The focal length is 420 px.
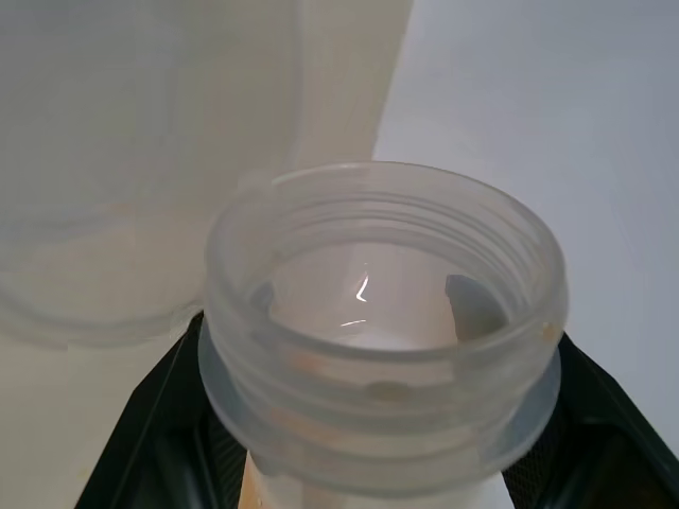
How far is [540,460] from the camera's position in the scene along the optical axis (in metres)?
0.067

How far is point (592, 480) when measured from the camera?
0.207 feet

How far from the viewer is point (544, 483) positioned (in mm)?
66

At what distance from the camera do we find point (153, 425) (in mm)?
60

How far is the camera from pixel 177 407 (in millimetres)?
61

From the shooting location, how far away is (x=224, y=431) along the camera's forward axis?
0.064m

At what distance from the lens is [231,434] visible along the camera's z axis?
0.212ft

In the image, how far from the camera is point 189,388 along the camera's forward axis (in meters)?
0.064
